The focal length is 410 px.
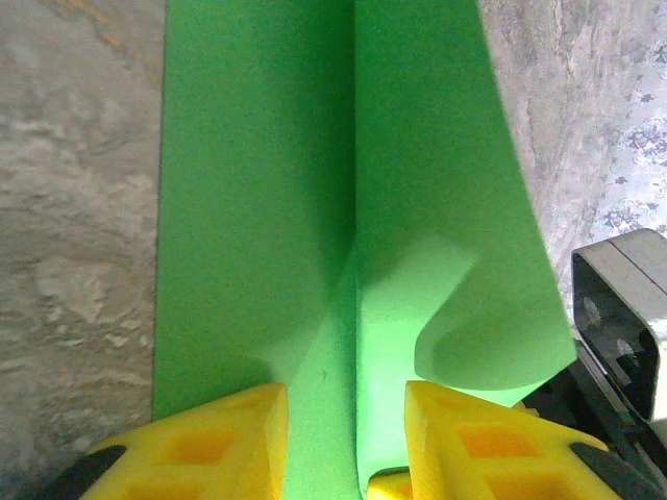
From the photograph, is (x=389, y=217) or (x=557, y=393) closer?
(x=389, y=217)

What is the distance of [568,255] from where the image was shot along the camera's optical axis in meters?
0.445

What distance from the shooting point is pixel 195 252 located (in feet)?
0.229

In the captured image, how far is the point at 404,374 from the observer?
0.110 metres

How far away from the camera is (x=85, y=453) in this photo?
64 millimetres

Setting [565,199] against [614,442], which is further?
[565,199]

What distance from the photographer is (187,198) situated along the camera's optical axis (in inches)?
2.59

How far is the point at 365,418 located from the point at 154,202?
0.091 m

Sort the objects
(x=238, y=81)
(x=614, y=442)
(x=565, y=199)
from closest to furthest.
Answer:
(x=238, y=81) < (x=614, y=442) < (x=565, y=199)

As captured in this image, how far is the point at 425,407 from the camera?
7.5cm

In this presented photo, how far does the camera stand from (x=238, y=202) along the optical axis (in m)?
0.074

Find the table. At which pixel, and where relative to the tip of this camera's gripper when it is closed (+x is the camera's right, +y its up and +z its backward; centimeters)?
[73, 207], offset (-3.6, 4.1, 4.0)

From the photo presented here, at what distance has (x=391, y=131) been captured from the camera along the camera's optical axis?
85mm

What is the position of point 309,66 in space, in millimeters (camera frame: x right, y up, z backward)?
(-6, 36, -78)

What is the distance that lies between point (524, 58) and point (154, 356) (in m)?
0.180

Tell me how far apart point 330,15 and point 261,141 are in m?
0.029

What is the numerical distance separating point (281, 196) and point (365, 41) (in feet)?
0.115

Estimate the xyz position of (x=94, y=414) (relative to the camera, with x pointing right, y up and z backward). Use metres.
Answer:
(-0.038, -0.025, -0.063)
